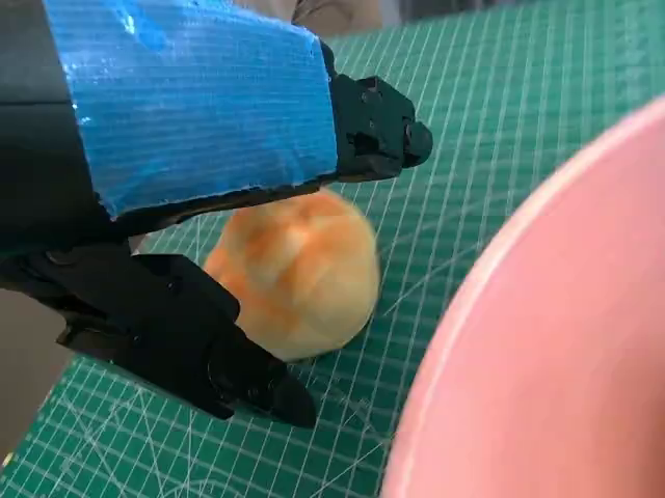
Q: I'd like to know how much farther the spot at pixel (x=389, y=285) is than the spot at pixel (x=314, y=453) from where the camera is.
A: 2.9 cm.
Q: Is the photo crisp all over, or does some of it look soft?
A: Some of it looks soft and blurry.
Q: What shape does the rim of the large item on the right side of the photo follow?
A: Its rim follows a smooth, rounded curve.
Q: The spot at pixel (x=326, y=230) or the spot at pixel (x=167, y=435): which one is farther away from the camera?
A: The spot at pixel (x=167, y=435).
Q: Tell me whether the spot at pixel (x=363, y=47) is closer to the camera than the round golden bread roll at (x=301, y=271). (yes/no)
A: No.
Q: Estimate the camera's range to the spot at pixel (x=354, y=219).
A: 15.7 cm.
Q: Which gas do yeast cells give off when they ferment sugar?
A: Carbon dioxide
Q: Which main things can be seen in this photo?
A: A black gripper with blue tape on it, a golden bun-like item, a pink bowl-like object and a green mat with grid lines are in view.
